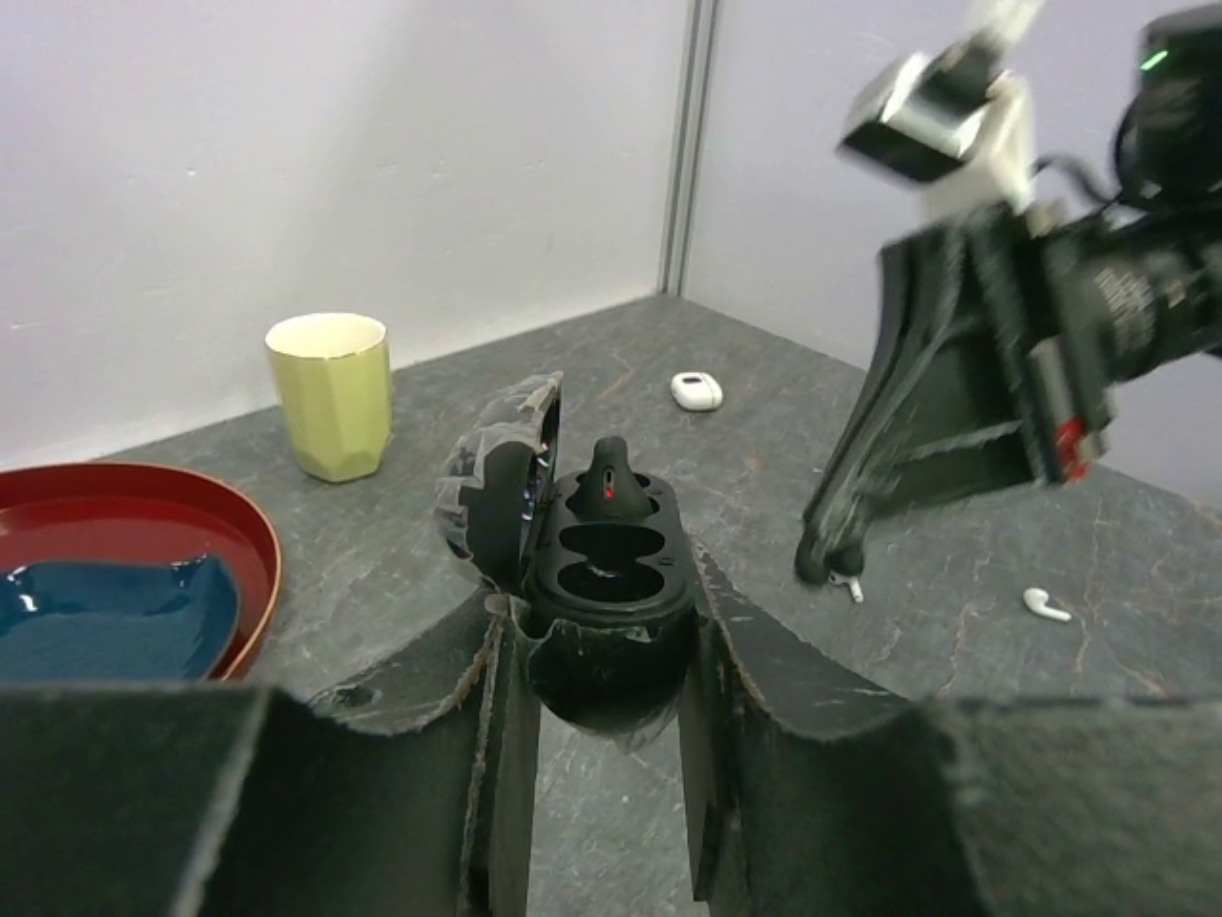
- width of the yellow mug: 3.0 inches.
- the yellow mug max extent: 5.0 inches.
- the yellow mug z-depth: 19.9 inches.
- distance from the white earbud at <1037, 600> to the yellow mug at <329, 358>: 20.3 inches.
